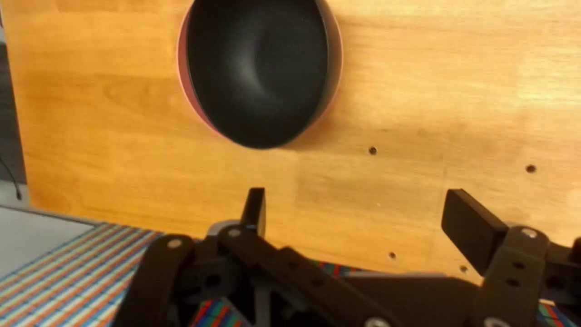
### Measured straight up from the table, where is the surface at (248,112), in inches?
1.1

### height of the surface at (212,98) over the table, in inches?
2.1

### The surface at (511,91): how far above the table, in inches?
0.0

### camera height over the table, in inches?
14.9

